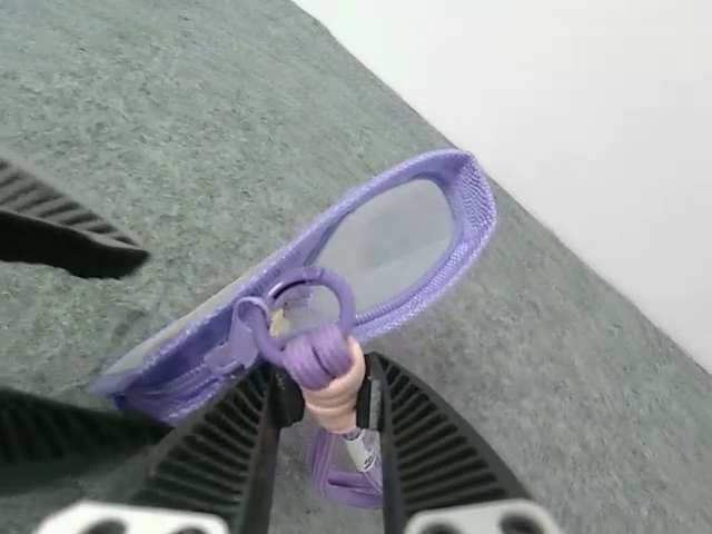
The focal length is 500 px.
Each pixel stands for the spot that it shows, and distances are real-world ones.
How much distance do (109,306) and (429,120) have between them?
351 millimetres

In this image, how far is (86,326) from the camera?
0.296 metres

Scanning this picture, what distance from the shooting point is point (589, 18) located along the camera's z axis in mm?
389

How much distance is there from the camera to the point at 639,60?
384 millimetres

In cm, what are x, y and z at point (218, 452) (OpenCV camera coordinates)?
(-2.6, 3.3, 9.0)

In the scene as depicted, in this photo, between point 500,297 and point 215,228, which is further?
point 500,297

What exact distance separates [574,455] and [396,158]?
0.289 meters

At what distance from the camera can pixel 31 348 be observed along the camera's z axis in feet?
0.918

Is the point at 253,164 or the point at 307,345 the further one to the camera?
the point at 253,164

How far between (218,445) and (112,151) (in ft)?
1.079

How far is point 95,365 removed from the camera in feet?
0.945

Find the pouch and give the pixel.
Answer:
(391, 239)

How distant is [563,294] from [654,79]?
18.9 centimetres

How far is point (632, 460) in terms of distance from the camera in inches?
15.67

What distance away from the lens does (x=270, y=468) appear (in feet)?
0.333

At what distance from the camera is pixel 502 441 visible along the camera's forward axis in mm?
363

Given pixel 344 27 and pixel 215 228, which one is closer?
pixel 215 228

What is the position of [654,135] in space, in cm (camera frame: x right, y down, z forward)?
(23.2, -10.7, 40.5)
